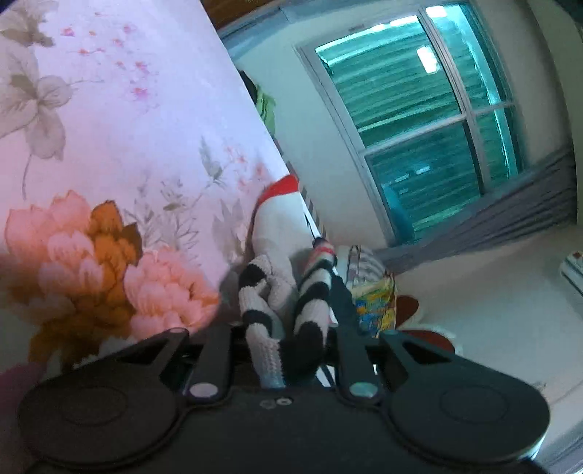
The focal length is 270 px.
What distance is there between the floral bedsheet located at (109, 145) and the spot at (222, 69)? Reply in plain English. About 23.0 centimetres, straight-line.
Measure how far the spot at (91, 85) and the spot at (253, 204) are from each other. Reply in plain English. Somewhere around 15.3 centimetres.
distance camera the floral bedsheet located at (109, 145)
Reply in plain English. Looks like 8.5 centimetres.
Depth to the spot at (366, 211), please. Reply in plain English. Roughly 183.7 centimetres from the viewpoint.
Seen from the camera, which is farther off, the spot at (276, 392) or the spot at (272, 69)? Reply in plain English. The spot at (272, 69) is farther.
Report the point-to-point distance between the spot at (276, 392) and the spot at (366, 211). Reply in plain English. Roughly 188.3 centimetres in a straight line.
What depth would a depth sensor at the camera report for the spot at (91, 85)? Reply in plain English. 7.7 centimetres.
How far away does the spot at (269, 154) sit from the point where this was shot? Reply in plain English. Roughly 31.1 centimetres.
